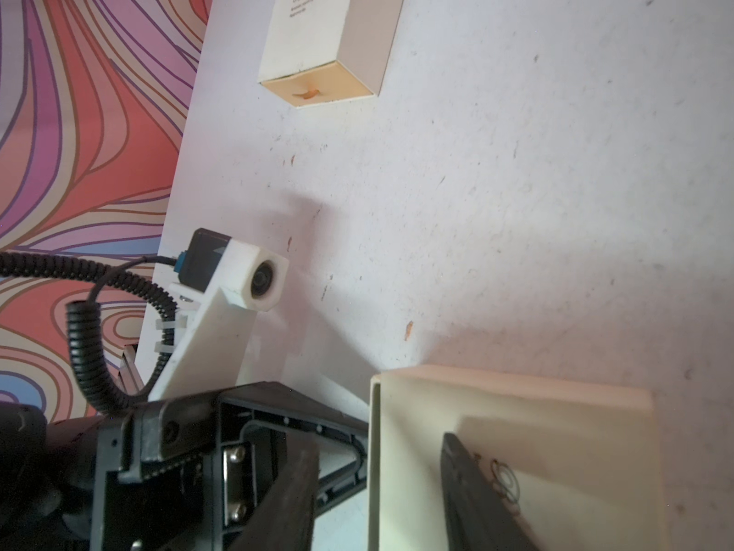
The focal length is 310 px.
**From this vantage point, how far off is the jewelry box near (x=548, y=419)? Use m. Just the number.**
0.082

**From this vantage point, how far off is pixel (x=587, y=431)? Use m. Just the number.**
0.076

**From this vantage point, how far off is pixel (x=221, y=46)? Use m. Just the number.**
0.393

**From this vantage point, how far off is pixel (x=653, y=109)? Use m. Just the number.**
0.099

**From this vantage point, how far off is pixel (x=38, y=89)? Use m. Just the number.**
0.396

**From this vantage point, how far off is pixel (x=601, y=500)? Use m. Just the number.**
0.072

